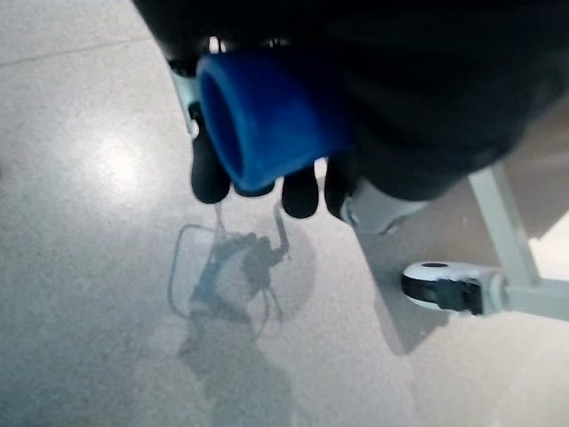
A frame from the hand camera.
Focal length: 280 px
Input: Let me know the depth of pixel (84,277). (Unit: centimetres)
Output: 33.9 cm
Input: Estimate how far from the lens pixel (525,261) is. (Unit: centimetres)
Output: 35.1 cm
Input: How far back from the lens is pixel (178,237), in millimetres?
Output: 378 mm
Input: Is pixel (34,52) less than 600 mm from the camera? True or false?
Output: true
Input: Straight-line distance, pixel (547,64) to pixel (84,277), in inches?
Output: 16.7 in
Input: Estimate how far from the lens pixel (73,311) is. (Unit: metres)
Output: 0.333 m
